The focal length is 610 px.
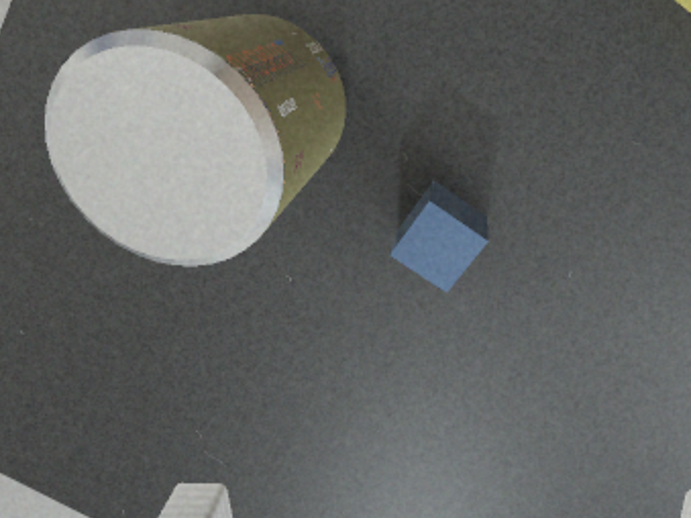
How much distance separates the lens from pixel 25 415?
1.345ft

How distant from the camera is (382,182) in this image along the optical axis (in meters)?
0.30

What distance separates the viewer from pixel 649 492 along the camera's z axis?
1.142 feet

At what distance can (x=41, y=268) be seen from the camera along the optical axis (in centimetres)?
36.2

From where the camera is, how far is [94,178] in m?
0.21

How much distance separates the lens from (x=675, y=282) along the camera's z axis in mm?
292

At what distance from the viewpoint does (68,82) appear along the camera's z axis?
19.6cm
